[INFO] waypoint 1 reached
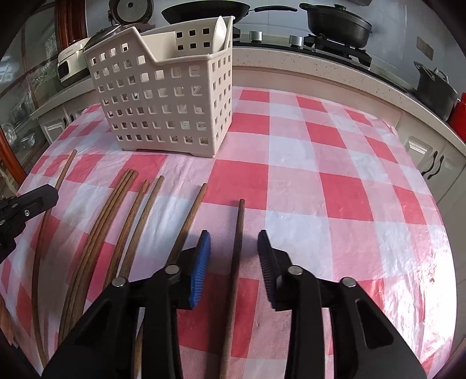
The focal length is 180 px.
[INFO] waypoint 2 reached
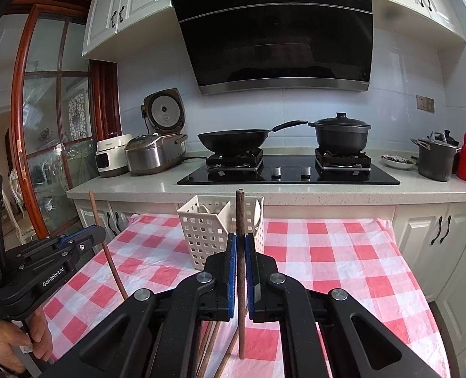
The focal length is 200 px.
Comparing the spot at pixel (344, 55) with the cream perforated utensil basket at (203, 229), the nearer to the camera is the cream perforated utensil basket at (203, 229).
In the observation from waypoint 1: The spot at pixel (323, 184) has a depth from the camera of 0.167 m.
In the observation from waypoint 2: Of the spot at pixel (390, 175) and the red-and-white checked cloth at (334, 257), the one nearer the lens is the red-and-white checked cloth at (334, 257).
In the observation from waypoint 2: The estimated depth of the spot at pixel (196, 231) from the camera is 0.361 m.
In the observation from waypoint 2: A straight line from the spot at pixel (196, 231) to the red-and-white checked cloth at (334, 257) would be 0.307 m long.
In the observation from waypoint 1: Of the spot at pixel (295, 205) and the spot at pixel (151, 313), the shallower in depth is the spot at pixel (151, 313).
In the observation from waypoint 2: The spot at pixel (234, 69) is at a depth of 0.846 m.
